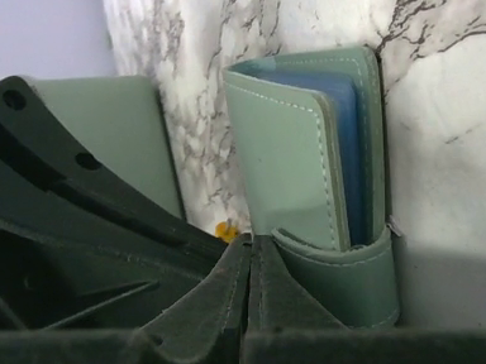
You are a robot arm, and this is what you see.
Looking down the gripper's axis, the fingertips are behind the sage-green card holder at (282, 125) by 1 cm.
